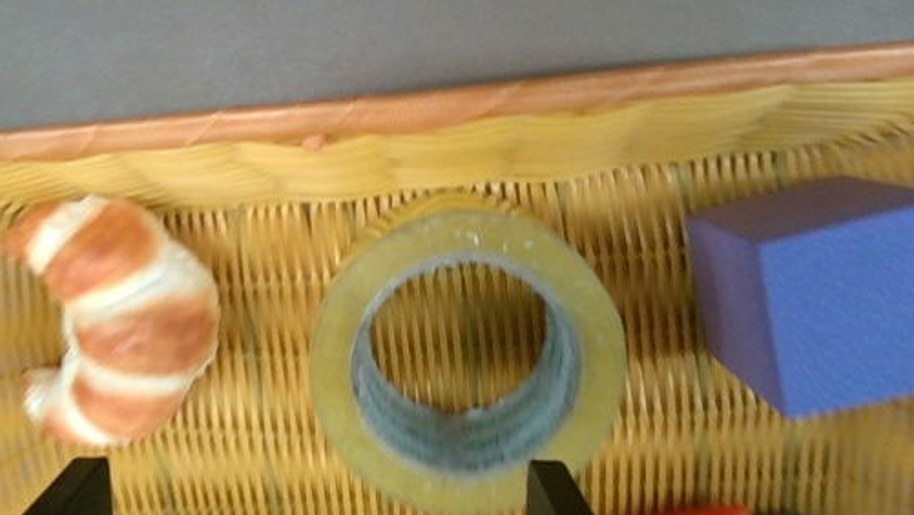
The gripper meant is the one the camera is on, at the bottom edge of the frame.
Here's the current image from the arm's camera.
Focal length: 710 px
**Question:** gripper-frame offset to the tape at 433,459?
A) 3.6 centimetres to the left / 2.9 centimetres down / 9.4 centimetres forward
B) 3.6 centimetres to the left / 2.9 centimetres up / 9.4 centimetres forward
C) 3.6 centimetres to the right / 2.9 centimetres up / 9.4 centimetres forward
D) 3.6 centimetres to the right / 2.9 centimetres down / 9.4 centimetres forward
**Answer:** D

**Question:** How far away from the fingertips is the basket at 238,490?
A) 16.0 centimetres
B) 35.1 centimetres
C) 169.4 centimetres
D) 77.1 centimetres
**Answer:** A

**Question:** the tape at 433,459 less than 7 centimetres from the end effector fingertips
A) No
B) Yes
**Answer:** A

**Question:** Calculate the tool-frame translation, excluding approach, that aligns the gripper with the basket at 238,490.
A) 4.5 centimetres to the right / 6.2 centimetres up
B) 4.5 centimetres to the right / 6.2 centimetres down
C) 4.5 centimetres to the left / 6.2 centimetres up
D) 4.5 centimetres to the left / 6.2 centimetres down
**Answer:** D

